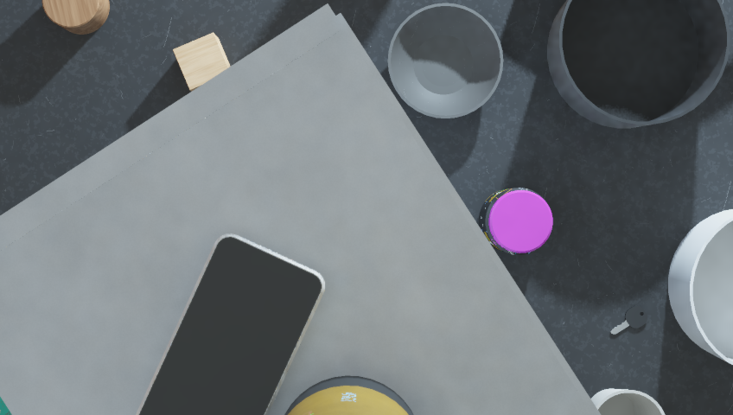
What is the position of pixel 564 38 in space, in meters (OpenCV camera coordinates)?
(0.211, -0.181, 1.267)

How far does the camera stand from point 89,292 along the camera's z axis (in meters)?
0.71

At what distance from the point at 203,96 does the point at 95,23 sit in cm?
58.1

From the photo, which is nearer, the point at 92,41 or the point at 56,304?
the point at 56,304

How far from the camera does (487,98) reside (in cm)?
123.2

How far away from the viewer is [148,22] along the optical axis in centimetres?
127.1

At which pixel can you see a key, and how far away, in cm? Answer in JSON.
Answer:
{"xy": [632, 319], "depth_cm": 126.8}

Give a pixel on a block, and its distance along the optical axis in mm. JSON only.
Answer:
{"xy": [201, 60], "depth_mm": 1226}

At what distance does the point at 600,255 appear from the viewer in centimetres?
127.2

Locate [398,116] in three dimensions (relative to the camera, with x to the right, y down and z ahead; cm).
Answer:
(1.9, -5.5, 71.2)

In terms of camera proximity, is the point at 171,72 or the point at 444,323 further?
the point at 171,72

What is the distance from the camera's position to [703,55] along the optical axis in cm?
125.1

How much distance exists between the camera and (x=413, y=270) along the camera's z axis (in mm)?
712

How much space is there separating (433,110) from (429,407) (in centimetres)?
58.1

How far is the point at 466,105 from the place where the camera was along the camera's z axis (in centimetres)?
124.8

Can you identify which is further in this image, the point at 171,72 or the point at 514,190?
the point at 171,72

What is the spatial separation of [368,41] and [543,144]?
0.22 m

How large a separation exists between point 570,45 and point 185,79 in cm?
40.9

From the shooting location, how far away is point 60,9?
1.22 m
